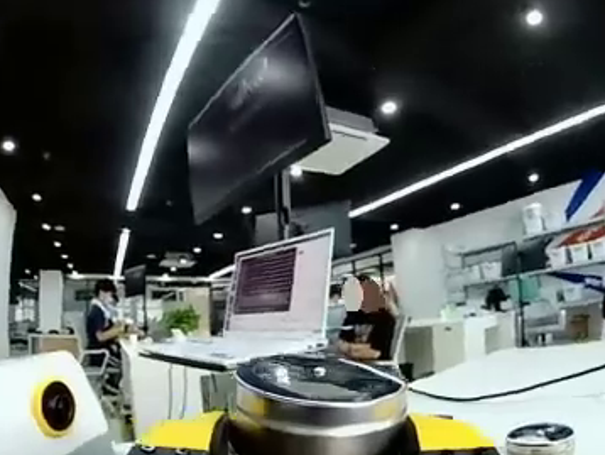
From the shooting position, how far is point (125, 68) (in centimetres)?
252.8

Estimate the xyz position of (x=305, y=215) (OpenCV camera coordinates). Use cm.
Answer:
(1.5, -7.0, 211.0)

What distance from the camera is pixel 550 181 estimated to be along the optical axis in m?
4.38

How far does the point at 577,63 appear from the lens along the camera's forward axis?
2387 millimetres

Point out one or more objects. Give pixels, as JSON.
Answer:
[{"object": "black cable", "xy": [534, 388]}]

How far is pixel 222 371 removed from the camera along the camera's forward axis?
20.08 inches

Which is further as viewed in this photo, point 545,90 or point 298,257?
point 545,90

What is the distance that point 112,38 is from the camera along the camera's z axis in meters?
2.19

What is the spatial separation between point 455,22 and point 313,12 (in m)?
1.11

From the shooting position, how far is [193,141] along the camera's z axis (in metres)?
1.09

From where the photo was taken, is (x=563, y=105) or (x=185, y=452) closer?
(x=185, y=452)

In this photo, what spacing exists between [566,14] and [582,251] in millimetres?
3175

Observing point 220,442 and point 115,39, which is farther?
point 115,39

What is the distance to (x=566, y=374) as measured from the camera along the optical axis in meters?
0.52

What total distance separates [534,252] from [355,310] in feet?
6.90

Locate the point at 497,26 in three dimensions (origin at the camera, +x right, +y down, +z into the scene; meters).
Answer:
(1.546, -1.672, 2.246)

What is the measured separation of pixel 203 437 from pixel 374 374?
55 mm

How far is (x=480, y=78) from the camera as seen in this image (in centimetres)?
289.8
